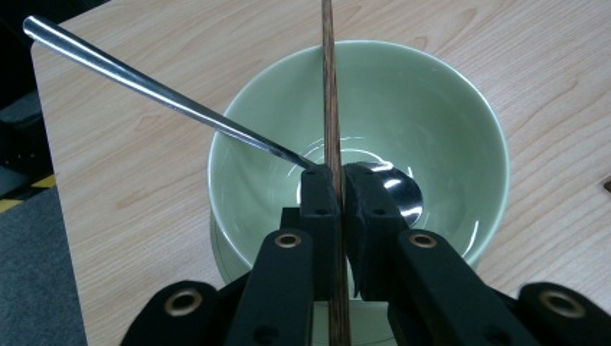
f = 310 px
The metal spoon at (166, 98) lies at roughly 13.0 cm from the camera.
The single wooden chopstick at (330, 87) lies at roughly 11.8 cm from the camera.
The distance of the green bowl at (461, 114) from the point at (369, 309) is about 10.5 cm.
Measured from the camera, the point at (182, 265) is 18.8 cm away.
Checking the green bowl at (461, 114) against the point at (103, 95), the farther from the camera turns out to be the point at (103, 95).
